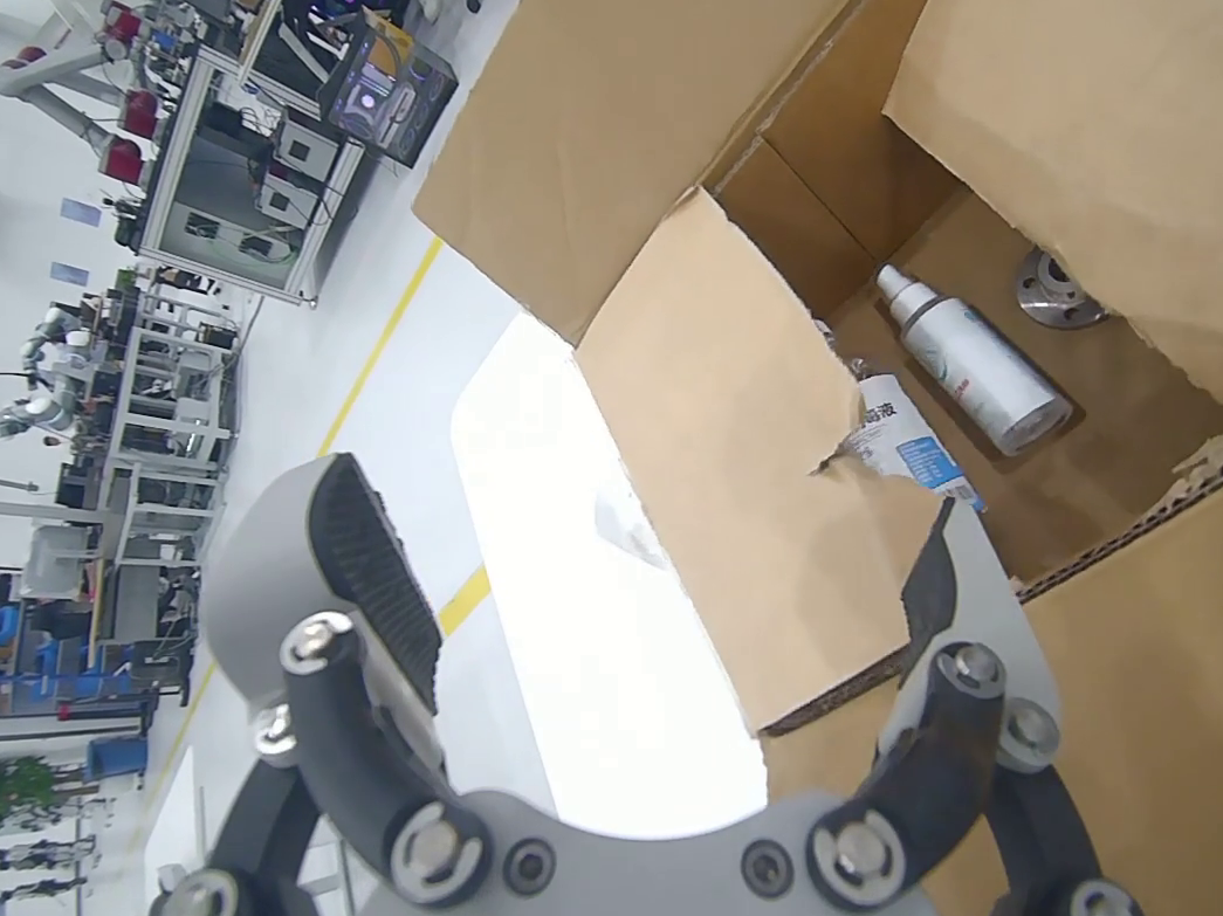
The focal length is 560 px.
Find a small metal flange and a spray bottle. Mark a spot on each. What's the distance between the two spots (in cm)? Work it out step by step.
Small metal flange: at (1055, 291), depth ~ 28.6 cm
Spray bottle: at (974, 365), depth ~ 28.5 cm
Offset across the image ~ 6.1 cm
Depth offset = 28.6 - 28.5 = 0.1 cm
Distance = sqrt(offset across the image**2 + depth offset**2) = sqrt(6.1**2 + 0.1**2) = 6.1 cm
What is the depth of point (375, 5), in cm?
296.5
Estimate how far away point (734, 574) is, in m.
0.232
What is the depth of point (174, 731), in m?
4.260
